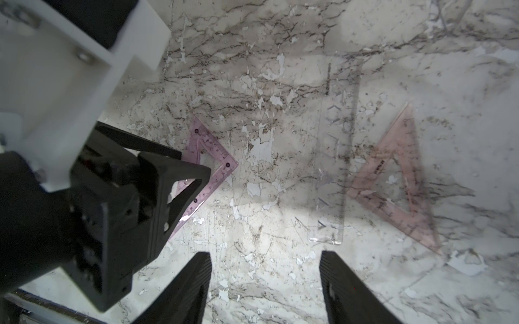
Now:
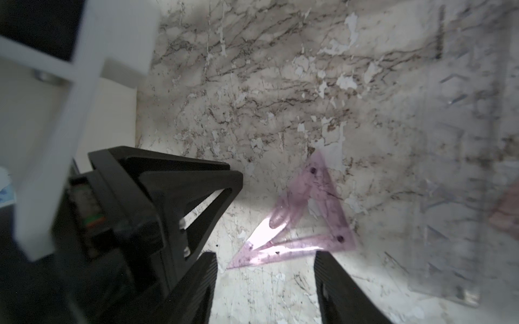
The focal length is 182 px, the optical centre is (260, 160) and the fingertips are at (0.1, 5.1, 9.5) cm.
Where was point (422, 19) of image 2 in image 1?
[320, 68]
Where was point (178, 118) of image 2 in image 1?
[133, 110]
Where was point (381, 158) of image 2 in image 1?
[295, 154]
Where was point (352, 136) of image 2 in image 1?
[278, 138]
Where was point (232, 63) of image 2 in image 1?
[191, 70]
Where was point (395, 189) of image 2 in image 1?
[302, 175]
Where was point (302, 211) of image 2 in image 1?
[242, 192]
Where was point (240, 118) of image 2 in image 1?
[195, 116]
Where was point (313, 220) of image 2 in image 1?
[250, 198]
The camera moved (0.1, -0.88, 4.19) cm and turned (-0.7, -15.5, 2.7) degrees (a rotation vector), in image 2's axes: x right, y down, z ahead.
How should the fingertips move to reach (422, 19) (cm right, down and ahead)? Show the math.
Same point in image 1: (320, 68)
Lens distortion: small
Corrected for the turn = (320, 68) rotated by (0.7, 15.5, -2.7) degrees = (377, 48)
Shift in x = 377 - 422 = -45 px
Pixels from centre = 377 - 260 = 117 px
Depth = (focal length × move right - pixels from centre × move ahead) / shift = (182 × 0.1 - 117 × 4.19) / (-45) = (18.2 - 490.23) / (-45) = -472.03 / (-45) = 10.5 cm
Right of the camera ≈ 9.4 cm
Down from the camera ≈ -7.7 cm
Offset = (right, down, depth) - fingertips = (9.4, -7.7, 10.5) - (0.1, 5.1, 9.5) = (9.3, -12.8, 1.0) cm
Would the fingertips close on that exact spot? no
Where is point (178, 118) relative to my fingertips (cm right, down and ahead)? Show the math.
Same point in image 1: (133, 110)
Lens distortion: small
Corrected for the turn = (133, 110) rotated by (0.7, 15.5, -2.7) degrees = (194, 119)
Shift in x = 194 - 178 = 16 px
Pixels from centre = 194 - 260 = -66 px
Depth = (focal length × move right - pixels from centre × move ahead) / shift = (182 × 0.1 - (-66) × 4.19) / 16 = (18.2 - (-276.54)) / 16 = 294.74 / 16 = 18.4 cm
Right of the camera ≈ -8.3 cm
Down from the camera ≈ -4.0 cm
Offset = (right, down, depth) - fingertips = (-8.3, -4.0, 18.4) - (0.1, 5.1, 9.5) = (-8.4, -9.1, 8.9) cm
Would the fingertips close on that exact spot? no
